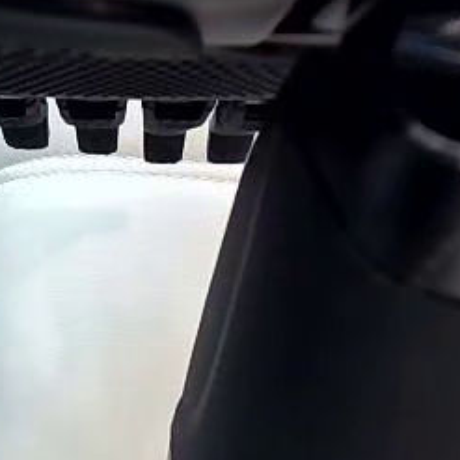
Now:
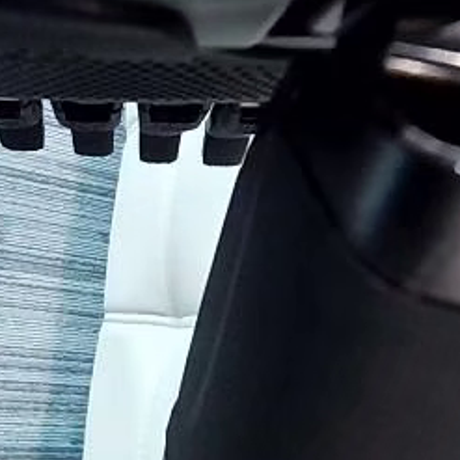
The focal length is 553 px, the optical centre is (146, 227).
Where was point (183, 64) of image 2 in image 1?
on the gripper
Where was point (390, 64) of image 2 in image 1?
moved
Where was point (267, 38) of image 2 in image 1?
on the gripper
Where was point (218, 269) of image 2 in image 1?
on the gripper
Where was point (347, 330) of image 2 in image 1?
on the gripper
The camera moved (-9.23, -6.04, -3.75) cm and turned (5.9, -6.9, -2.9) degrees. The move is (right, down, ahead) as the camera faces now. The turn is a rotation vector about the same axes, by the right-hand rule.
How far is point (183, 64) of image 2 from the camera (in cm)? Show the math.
In image 1: it moves with the camera, so can't triangulate
Estimated depth ≈ 6.1 cm
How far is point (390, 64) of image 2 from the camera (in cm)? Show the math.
In image 1: it moved, so can't triangulate
Estimated depth ≈ 4.9 cm
